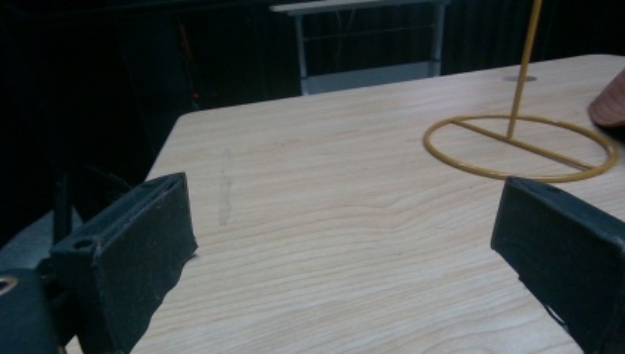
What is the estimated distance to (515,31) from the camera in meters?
2.126

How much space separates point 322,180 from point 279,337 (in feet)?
0.507

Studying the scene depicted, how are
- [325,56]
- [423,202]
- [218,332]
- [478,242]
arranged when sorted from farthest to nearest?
[325,56]
[423,202]
[478,242]
[218,332]

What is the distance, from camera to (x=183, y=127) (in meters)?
0.472

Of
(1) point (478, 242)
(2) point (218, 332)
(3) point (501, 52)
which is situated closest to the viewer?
(2) point (218, 332)

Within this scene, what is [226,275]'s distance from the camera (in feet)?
0.637

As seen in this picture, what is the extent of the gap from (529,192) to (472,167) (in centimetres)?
21.2

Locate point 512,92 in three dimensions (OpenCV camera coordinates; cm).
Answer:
(29.2, -12.5, 46.5)

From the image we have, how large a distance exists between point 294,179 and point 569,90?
427 millimetres

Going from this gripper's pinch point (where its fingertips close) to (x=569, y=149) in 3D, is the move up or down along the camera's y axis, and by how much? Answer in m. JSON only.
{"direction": "up", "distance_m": 0.033}

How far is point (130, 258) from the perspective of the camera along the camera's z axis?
0.065m

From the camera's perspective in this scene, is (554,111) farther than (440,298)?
Yes

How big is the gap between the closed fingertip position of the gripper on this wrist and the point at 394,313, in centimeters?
8.2

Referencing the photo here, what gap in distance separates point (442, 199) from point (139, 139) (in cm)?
130.3

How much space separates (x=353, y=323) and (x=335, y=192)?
0.125 metres

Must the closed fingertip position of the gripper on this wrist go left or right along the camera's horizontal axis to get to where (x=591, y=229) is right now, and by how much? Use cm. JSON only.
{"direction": "right", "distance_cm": 4.6}

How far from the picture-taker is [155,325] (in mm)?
167

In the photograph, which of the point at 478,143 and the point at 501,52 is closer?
the point at 478,143

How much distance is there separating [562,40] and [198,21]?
169.4cm

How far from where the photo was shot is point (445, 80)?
56.1 centimetres

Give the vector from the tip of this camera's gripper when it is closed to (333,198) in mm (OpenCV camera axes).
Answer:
(8, 9, 146)

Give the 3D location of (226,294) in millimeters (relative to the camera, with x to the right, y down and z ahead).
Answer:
(-49, 66, 181)

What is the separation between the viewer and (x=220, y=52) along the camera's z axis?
169.7 cm

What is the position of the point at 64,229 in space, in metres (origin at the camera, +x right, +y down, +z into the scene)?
(-0.827, 0.172, 1.056)

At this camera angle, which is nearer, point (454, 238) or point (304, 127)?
point (454, 238)

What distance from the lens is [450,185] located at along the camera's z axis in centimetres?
25.9

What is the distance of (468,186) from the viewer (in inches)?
10.00
